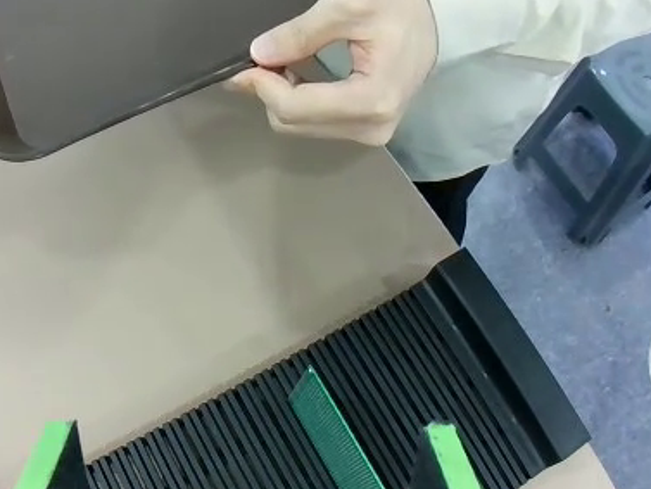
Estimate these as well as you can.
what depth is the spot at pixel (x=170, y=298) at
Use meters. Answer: 0.507 meters from the camera.
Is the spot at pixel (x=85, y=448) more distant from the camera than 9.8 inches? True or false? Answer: true
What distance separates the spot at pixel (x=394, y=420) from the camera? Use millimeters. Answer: Close to 453 millimeters.
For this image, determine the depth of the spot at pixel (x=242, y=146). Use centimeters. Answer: I'd estimate 56.8 centimeters.
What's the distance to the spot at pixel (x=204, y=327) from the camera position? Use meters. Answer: Its depth is about 0.497 meters.
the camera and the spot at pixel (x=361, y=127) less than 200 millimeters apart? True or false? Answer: false
